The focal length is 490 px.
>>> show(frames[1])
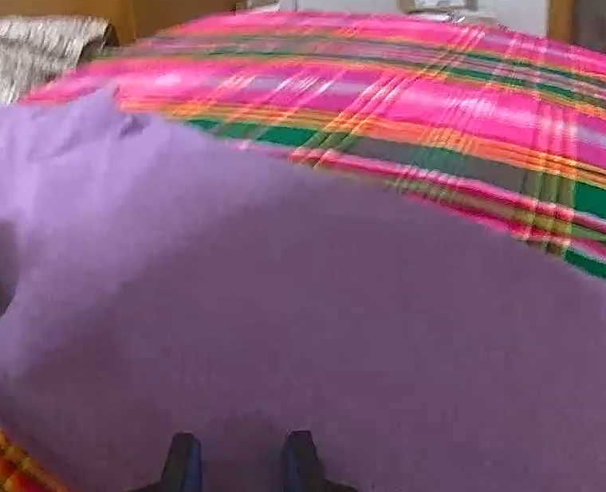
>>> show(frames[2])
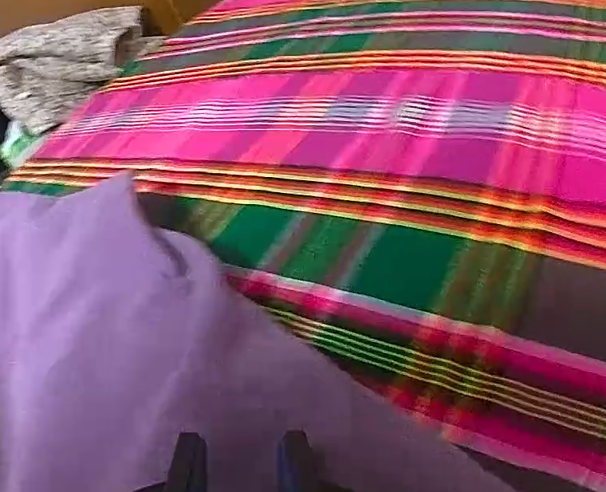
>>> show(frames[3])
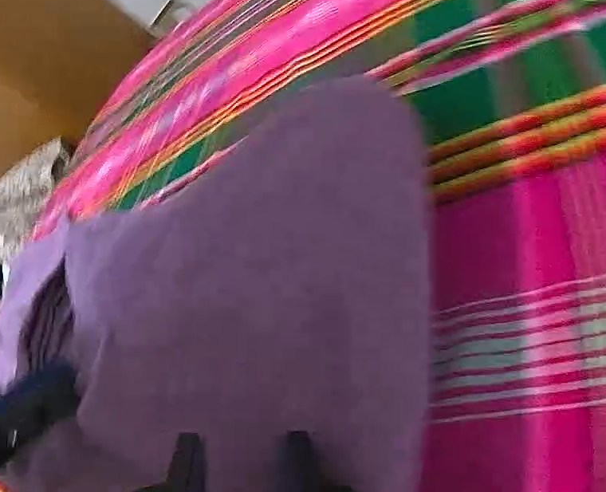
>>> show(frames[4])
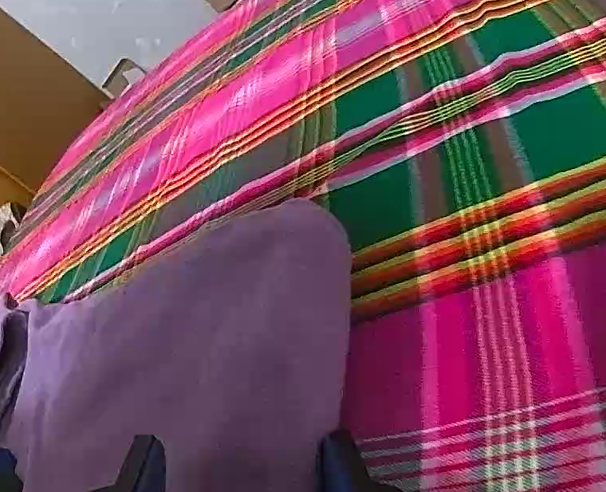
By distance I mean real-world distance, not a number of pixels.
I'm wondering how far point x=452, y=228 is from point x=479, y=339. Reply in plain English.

About 4.3 cm apart.

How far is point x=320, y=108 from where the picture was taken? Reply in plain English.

26.0 cm, roughly.

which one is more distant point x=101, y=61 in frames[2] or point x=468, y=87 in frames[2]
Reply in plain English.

My answer is point x=101, y=61 in frames[2].

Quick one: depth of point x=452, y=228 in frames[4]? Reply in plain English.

Roughly 15.4 cm from the viewpoint.

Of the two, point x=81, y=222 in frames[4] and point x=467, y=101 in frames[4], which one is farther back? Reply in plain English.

Point x=81, y=222 in frames[4], by depth.

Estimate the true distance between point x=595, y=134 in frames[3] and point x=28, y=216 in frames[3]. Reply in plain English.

Looks like 117.3 cm.

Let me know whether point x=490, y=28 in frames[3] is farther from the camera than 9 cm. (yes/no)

Yes

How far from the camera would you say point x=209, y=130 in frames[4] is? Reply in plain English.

I'd say 34.8 cm.

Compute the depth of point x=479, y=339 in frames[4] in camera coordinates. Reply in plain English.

12.3 cm or so.

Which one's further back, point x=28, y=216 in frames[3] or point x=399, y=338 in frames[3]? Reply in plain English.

That would be point x=28, y=216 in frames[3].

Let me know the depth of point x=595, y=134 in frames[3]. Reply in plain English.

Point x=595, y=134 in frames[3] sits about 13.2 cm away.

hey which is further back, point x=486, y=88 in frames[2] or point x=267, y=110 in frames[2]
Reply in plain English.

Point x=267, y=110 in frames[2] is the farther one.

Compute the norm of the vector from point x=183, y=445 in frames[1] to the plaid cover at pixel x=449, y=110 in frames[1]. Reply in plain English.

31.1 cm

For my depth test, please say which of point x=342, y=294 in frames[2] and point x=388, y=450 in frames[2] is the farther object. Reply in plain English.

I think point x=342, y=294 in frames[2].

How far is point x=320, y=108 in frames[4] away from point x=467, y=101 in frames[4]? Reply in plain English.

Just about 9.4 cm.

